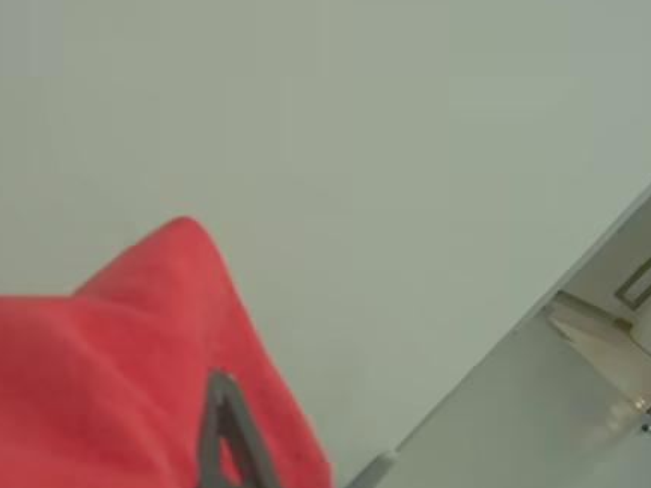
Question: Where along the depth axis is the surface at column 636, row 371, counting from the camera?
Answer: 160.6 inches

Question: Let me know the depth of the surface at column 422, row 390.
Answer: 42.1 inches

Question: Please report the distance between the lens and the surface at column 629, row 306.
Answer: 168.1 inches

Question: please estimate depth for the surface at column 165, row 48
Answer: 22.2 inches

